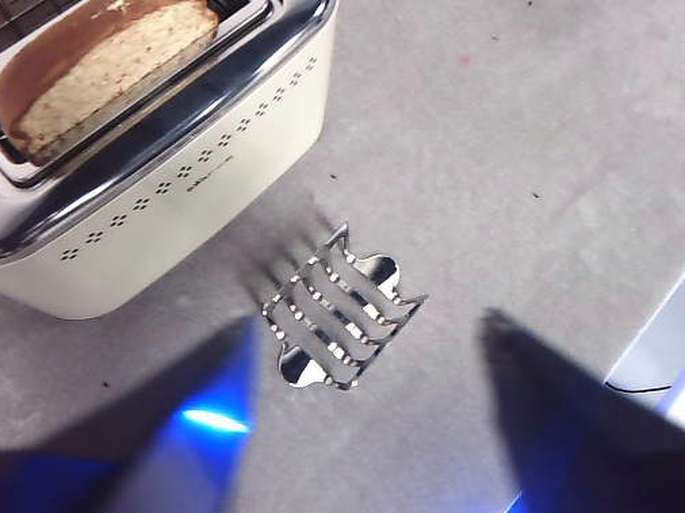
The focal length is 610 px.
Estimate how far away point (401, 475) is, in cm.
42.4
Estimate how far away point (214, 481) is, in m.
0.07
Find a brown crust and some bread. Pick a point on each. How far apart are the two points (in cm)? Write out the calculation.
Brown crust: pixel (60, 46), depth ≈ 24.4 cm
Bread: pixel (94, 60), depth ≈ 25.3 cm
Offset in the image plane ≈ 1.0 cm
Depth offset = 25.3 − 24.4 = 0.9 cm
Straight-line distance = √(offset in the image plane² + depth offset²) = √(1.0² + 0.9²) = 1.3 cm
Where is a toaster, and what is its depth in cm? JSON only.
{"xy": [69, 233], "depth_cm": 28.5}
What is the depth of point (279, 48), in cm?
31.5
